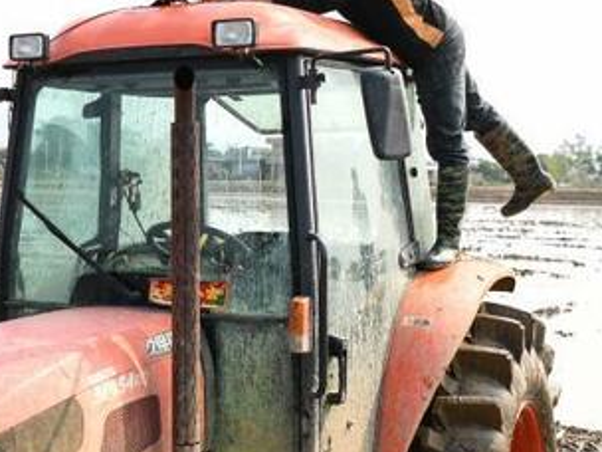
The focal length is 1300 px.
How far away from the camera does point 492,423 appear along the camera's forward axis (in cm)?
546

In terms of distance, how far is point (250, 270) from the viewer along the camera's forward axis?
450cm

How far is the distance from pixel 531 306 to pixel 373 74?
15.9 m

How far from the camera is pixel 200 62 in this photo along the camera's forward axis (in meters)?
4.49

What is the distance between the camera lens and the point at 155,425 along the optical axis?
410 cm

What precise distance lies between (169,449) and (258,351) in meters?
0.50

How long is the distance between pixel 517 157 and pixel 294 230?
238cm

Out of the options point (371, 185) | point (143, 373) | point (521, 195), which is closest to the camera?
point (143, 373)

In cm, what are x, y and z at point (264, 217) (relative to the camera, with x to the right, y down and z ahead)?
(-13, -3, 453)

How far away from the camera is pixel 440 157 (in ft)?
18.3

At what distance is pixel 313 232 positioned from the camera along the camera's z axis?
14.5 feet

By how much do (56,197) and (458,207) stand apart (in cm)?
183

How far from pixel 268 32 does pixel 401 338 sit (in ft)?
4.75

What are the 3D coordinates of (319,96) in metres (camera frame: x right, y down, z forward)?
(0.06, -0.46, 4.70)

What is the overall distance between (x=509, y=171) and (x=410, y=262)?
4.43ft

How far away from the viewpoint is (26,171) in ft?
15.7

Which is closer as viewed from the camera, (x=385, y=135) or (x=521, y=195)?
(x=385, y=135)

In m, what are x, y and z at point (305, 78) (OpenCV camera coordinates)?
(0.01, -0.49, 4.44)

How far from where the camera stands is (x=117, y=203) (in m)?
4.67

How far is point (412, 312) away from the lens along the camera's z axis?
5301 millimetres

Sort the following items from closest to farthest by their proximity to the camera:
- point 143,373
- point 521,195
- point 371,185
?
point 143,373 → point 371,185 → point 521,195

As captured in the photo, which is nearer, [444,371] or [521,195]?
[444,371]

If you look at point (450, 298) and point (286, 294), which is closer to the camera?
point (286, 294)
